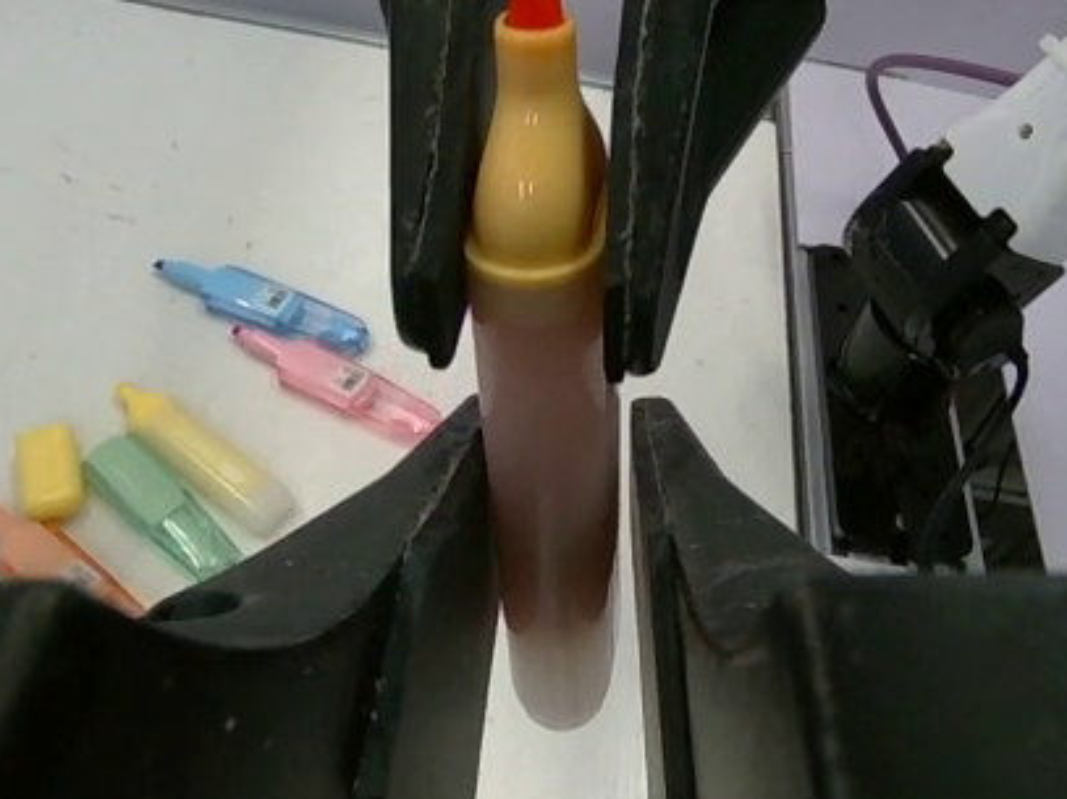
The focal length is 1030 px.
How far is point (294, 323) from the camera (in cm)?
51.4
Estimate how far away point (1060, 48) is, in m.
0.413
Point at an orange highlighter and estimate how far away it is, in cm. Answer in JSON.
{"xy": [538, 200], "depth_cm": 9.4}
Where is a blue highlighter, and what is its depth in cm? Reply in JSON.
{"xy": [237, 294], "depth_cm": 51.6}
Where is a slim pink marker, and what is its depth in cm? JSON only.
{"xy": [329, 378], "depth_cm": 49.3}
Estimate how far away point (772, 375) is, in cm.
56.0
